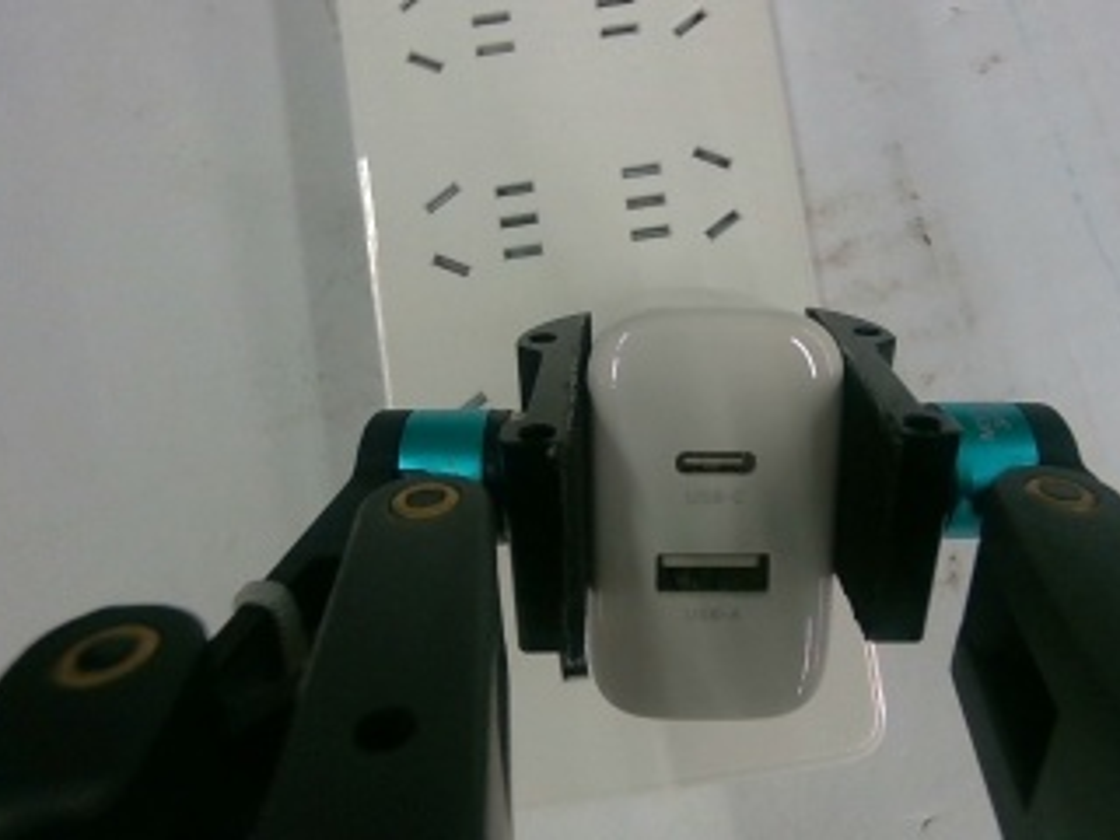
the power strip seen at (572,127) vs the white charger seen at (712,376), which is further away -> The power strip.
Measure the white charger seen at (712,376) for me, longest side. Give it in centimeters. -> 5.4 centimeters.
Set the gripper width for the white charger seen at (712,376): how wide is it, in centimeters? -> 2.9 centimeters.
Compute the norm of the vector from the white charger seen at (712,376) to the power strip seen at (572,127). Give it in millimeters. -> 83 millimeters.
